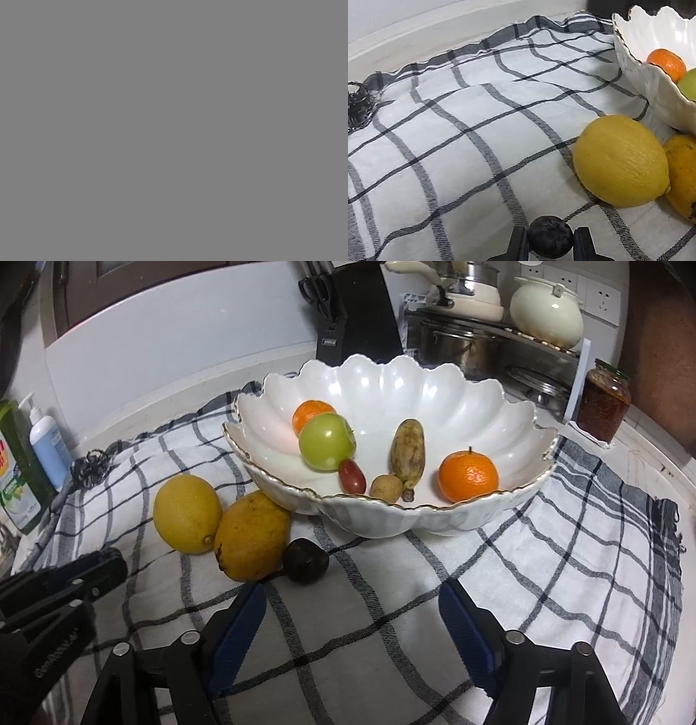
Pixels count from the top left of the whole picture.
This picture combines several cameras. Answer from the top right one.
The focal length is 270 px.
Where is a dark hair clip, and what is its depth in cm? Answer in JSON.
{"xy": [350, 106], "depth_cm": 22.8}
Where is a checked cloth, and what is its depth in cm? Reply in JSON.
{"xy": [449, 150], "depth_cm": 21.2}
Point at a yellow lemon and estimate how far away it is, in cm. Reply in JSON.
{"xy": [619, 160], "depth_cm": 14.9}
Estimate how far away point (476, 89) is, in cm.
26.3
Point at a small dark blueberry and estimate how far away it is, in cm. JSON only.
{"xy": [551, 241], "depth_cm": 11.6}
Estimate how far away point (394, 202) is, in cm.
17.7
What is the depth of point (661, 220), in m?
0.169
